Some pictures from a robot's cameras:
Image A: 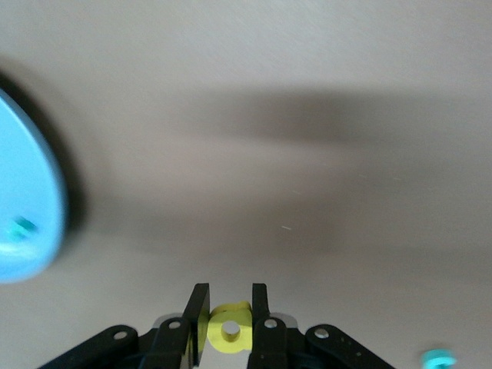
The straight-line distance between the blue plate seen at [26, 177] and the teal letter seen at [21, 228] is 5.0 centimeters.
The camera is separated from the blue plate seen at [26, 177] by 24.6 centimeters.
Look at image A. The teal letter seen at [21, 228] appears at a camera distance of 26.2 centimeters.
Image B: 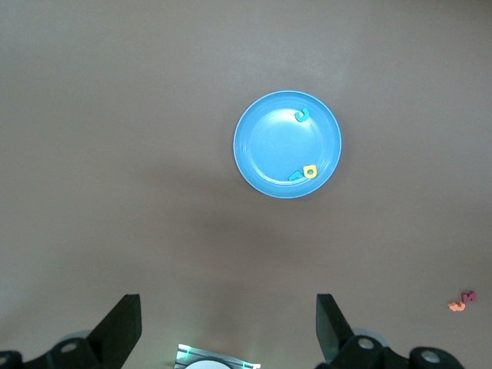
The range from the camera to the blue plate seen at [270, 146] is 56.6 centimeters.
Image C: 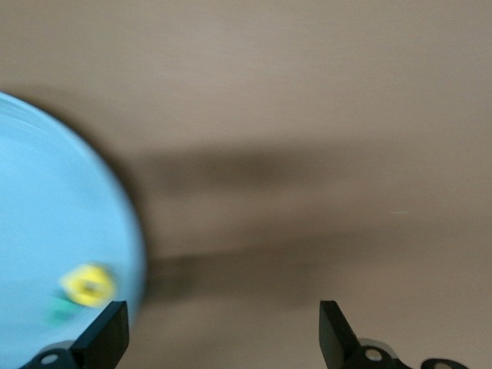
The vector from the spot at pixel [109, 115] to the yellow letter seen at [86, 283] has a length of 11.1 centimeters.
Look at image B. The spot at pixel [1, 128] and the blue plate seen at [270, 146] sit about 53.6 centimeters from each other.
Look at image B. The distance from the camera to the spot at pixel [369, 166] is 57.1 centimeters.
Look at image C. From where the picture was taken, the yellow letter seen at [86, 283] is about 21.2 centimeters away.
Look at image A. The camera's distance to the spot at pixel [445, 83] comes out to 17.7 centimeters.
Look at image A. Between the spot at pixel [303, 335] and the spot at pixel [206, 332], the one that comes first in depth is the spot at pixel [303, 335].
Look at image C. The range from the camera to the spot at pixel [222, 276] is 22.4 centimeters.
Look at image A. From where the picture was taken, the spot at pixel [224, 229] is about 24.2 centimeters away.
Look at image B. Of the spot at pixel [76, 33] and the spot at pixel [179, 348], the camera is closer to the spot at pixel [76, 33].
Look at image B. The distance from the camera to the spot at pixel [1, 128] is 58.9 centimeters.
